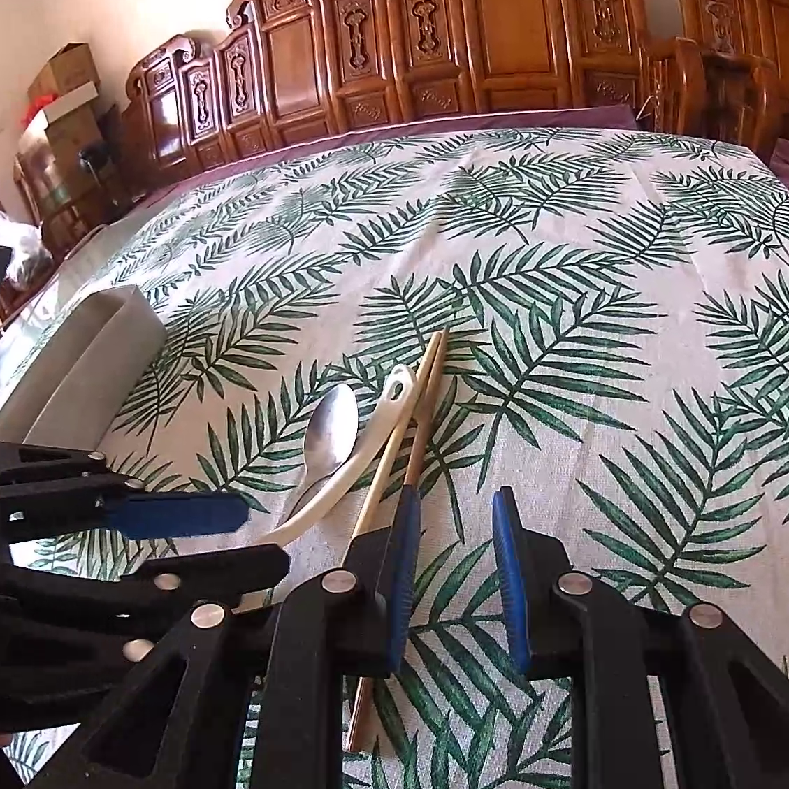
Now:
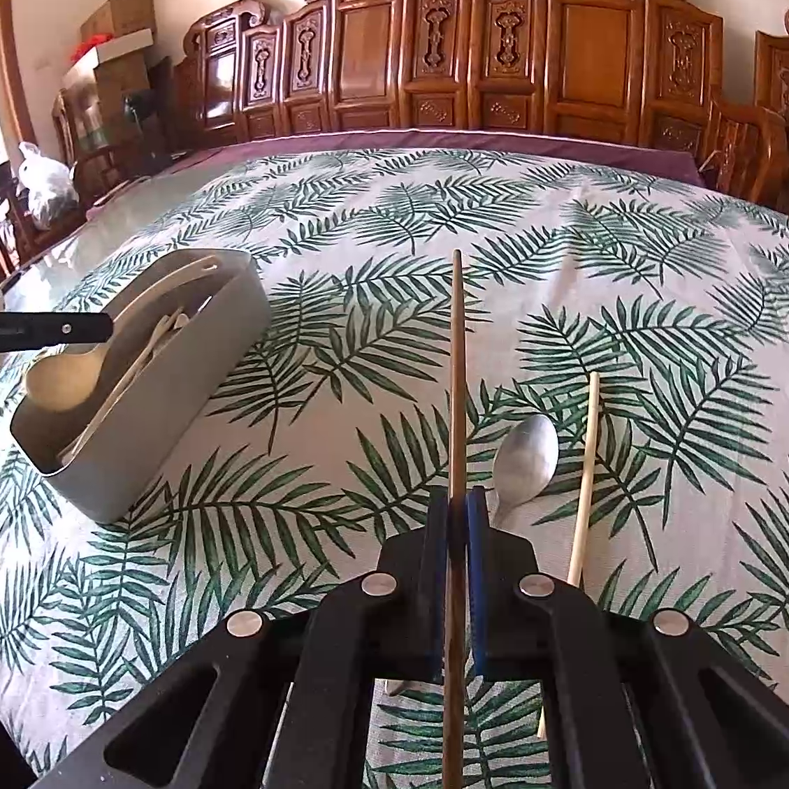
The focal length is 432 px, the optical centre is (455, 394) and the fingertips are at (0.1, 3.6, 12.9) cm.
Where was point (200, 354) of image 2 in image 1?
[98, 380]
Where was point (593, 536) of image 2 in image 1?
[384, 508]
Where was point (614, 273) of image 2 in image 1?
[479, 229]
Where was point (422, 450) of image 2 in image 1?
[252, 435]
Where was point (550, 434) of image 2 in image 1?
[346, 405]
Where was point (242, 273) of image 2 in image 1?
[127, 303]
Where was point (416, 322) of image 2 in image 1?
[272, 317]
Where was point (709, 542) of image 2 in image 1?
[539, 507]
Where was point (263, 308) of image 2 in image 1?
[156, 331]
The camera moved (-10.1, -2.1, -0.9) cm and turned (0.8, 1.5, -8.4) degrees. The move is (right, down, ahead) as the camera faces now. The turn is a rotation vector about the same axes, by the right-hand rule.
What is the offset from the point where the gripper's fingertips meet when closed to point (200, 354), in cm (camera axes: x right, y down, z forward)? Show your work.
Match in image 1: (98, 380)
Lens distortion: too large to triangulate
Depth by eye ≈ 23.6 cm
Right of the camera ≈ -16.1 cm
Down from the camera ≈ -2.5 cm
Offset = (right, down, depth) - fingertips = (-16.1, -2.5, 23.6) - (0.1, 3.6, 12.9) = (-16.2, -6.1, 10.7) cm
Between the fingers? no
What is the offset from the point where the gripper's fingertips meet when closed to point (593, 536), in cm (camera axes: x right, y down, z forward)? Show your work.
Match in image 1: (384, 508)
Lens distortion: small
Corrected for the turn = (384, 508) rotated by (-0.8, -1.5, 8.4) degrees = (356, 503)
Shift in x = 356 - 593 = -237 px
Pixels from centre = 356 - 455 = -99 px
Depth = (focal length * move right - pixels from centre * move ahead) / shift = (432 * (-10.1) - (-99) * (-0.9)) / (-237) = (-4363.2 - 89.1) / (-237) = -4452.3 / (-237) = 18.8 cm
Right of the camera ≈ 6.5 cm
Down from the camera ≈ 6.7 cm
Offset = (right, down, depth) - fingertips = (6.5, 6.7, 18.8) - (0.1, 3.6, 12.9) = (6.4, 3.1, 5.9) cm
Between the fingers? no
